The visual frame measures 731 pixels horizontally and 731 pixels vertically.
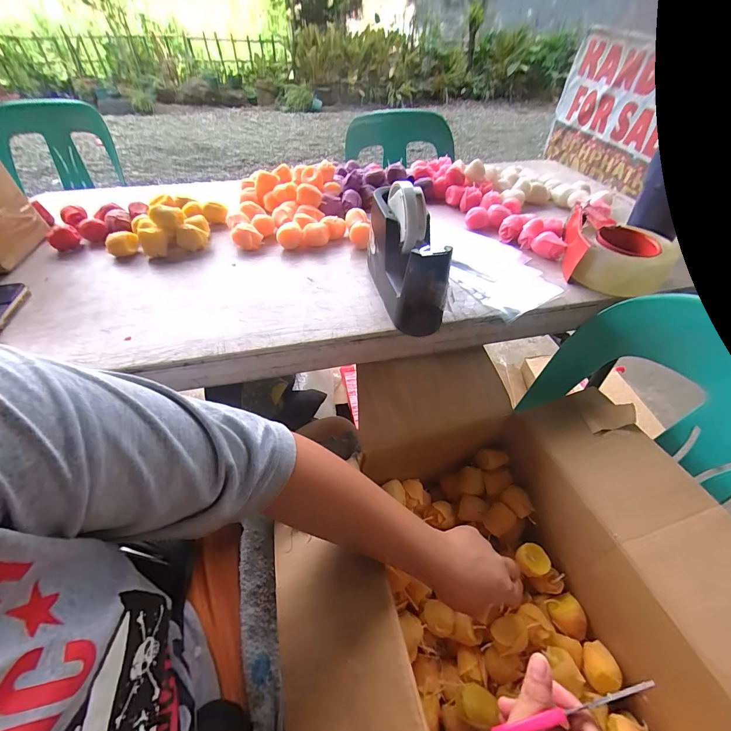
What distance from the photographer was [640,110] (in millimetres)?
1696

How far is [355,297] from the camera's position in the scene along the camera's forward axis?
1.538 feet

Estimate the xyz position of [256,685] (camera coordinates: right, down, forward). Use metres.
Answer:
(-0.106, 0.310, 0.347)

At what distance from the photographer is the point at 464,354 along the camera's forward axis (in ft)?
1.622

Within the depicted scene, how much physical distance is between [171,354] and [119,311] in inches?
4.53

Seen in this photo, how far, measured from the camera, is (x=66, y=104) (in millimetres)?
1050

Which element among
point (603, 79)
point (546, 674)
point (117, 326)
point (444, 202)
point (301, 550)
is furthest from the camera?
point (603, 79)

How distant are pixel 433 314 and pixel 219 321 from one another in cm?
25.9

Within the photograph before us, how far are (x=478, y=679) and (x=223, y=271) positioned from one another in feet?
1.974

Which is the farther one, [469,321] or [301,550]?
[469,321]

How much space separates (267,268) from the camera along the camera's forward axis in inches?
20.53

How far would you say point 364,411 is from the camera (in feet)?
1.484

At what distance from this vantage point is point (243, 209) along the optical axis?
58.7cm

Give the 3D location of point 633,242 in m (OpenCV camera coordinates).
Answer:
(0.375, -0.172, 0.502)

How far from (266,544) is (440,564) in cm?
19.7

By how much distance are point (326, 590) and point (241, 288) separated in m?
0.372

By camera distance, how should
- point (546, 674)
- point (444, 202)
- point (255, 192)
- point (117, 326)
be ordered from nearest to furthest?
point (546, 674) < point (117, 326) < point (255, 192) < point (444, 202)

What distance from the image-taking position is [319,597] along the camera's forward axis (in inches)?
13.64

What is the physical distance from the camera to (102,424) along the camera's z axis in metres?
0.192

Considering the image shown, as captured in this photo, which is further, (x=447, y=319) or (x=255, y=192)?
(x=255, y=192)

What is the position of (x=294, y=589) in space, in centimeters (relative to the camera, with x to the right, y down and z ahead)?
(-7.2, 22.7, 36.2)

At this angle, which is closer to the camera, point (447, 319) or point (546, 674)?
point (546, 674)

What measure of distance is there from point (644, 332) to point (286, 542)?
507 mm
